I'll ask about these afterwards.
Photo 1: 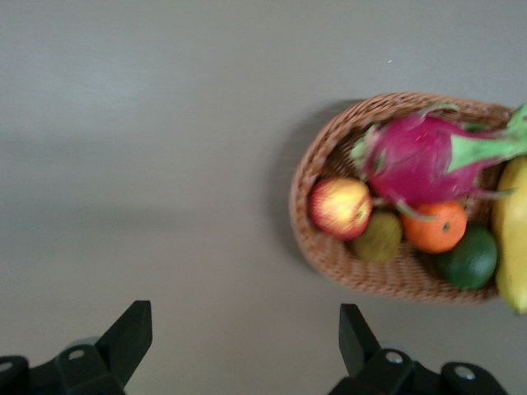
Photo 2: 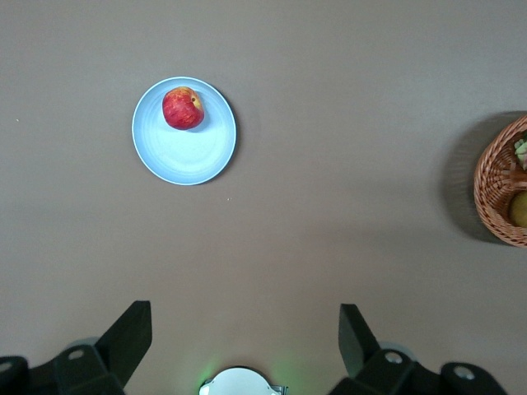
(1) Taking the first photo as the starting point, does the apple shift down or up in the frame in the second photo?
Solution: Up
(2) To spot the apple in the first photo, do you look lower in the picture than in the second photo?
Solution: Yes
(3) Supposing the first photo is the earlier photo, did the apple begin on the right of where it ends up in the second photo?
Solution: Yes
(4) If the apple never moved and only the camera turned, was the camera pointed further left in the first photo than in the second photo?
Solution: Yes
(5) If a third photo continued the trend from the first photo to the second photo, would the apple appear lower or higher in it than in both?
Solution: Higher
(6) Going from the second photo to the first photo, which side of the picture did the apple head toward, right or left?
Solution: Right
